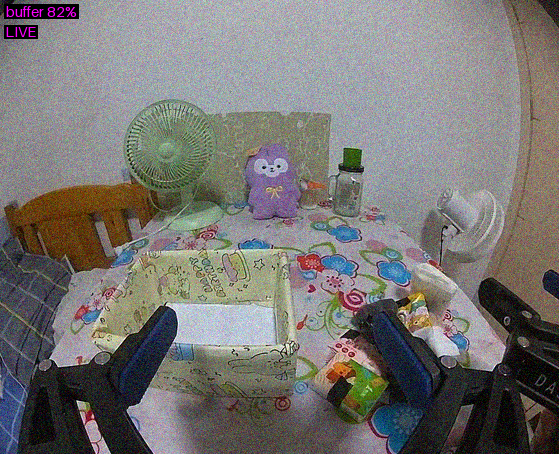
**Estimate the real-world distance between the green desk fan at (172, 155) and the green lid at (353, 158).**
446 mm

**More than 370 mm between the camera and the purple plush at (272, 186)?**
yes

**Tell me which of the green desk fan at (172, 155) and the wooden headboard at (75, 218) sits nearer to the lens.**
the green desk fan

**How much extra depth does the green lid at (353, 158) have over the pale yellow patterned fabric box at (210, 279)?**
287 mm

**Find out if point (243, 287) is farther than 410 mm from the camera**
no

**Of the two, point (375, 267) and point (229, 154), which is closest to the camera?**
point (375, 267)

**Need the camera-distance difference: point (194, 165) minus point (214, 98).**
-120 mm

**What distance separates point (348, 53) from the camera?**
577 mm

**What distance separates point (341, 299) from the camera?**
354 mm

